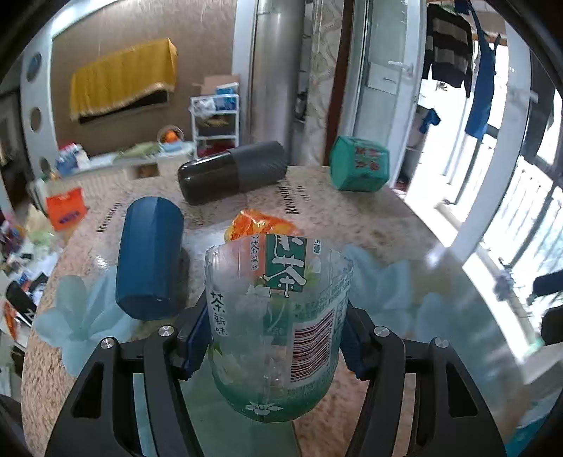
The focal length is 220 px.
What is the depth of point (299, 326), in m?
0.065
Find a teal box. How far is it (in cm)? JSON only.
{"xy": [359, 163], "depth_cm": 33.8}
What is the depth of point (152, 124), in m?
1.449
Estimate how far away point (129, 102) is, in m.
1.228
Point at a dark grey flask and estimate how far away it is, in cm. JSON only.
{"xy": [232, 172], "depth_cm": 30.8}
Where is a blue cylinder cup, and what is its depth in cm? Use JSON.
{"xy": [150, 257], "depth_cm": 16.4}
